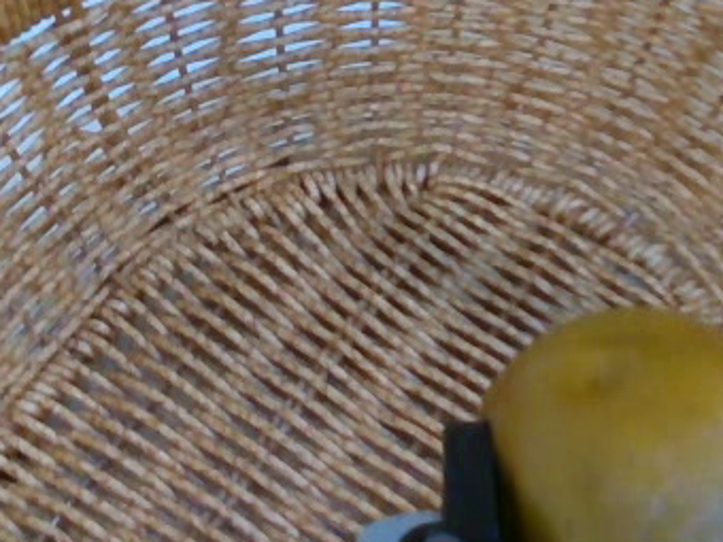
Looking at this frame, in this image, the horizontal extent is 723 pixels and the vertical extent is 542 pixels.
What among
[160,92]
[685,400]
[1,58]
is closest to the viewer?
[685,400]

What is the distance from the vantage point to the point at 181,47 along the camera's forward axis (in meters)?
0.31

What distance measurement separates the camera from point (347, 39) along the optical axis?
1.044 ft

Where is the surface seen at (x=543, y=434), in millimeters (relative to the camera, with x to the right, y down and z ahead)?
(23, 21, 164)

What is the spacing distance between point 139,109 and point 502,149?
0.09 metres

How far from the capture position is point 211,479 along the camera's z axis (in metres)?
0.29

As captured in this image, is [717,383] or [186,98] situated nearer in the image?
[717,383]

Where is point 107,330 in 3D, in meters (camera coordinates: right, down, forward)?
(-0.059, 0.014, 0.306)

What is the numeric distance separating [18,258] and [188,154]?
0.05 m

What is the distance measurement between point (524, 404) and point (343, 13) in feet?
0.54

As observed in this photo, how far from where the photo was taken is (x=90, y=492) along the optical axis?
28.9 centimetres

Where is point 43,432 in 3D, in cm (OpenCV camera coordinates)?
(-7.1, 3.6, 29.3)

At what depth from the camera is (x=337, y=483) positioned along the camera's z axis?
0.29 metres

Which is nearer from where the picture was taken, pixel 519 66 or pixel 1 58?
pixel 1 58

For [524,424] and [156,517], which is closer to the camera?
[524,424]

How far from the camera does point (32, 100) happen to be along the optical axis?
293 mm

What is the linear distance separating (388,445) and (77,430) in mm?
70

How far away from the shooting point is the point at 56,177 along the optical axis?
30.5 centimetres

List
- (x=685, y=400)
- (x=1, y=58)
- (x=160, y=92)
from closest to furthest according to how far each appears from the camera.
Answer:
(x=685, y=400) → (x=1, y=58) → (x=160, y=92)

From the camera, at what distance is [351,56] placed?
32.0cm

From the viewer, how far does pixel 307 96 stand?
0.32 metres

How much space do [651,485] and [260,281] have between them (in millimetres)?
171

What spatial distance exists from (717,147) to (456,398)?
8.7cm
